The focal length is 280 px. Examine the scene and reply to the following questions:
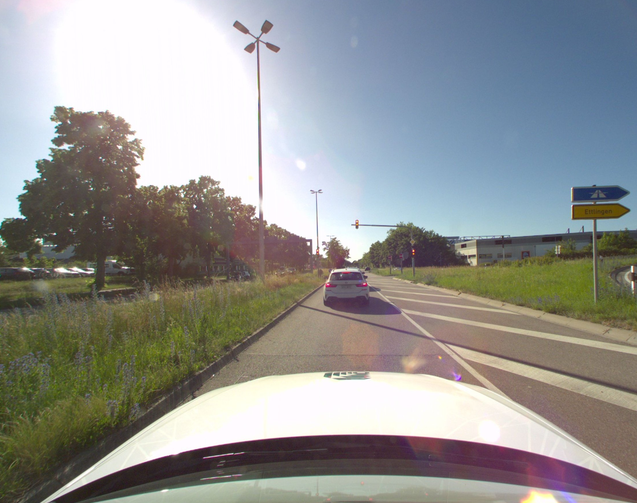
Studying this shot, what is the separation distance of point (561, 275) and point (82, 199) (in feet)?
116

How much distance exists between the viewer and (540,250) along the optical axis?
222ft

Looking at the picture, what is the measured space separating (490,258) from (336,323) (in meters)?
82.4

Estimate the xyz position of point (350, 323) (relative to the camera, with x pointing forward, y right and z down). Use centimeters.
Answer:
(736, 88, 193)

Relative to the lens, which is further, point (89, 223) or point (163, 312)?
point (89, 223)

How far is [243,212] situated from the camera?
192 ft

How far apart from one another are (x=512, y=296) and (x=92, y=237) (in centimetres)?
3253

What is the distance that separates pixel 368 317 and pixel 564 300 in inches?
252

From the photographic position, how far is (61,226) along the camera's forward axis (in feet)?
78.5

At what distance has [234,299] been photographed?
9.66 metres

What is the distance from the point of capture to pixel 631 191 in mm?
6743

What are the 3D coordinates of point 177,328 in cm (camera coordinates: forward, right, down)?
(528, -255, 139)

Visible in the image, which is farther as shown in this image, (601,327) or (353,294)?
(353,294)

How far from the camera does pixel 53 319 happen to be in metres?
4.63

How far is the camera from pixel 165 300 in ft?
22.2

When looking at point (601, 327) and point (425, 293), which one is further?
point (425, 293)

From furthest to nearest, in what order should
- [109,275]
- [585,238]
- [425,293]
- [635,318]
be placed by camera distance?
[585,238]
[109,275]
[425,293]
[635,318]

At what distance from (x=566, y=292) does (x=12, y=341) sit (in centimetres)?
1289

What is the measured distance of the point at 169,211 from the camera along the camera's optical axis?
36.3m

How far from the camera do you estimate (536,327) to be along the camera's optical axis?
20.3ft

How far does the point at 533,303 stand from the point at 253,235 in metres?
62.2

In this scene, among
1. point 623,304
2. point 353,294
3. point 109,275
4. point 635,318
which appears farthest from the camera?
point 109,275

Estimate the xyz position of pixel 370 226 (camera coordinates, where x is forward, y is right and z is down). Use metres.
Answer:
(27.28, 5.24, -2.42)
